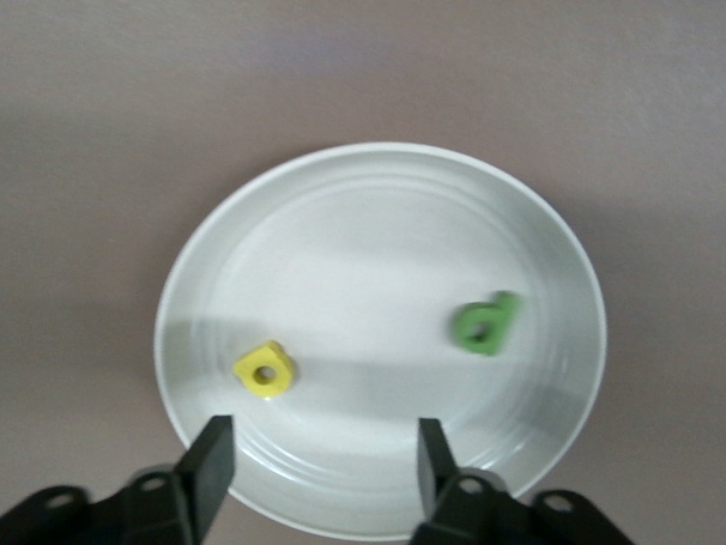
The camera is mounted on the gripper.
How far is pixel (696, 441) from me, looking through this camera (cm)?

25.4 cm

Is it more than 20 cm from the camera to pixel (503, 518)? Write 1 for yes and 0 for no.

0

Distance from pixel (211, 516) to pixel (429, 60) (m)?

0.182 m

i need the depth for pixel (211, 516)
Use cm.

13.2 cm

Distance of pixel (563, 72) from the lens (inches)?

7.6 in

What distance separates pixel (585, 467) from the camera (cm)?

25.9 cm

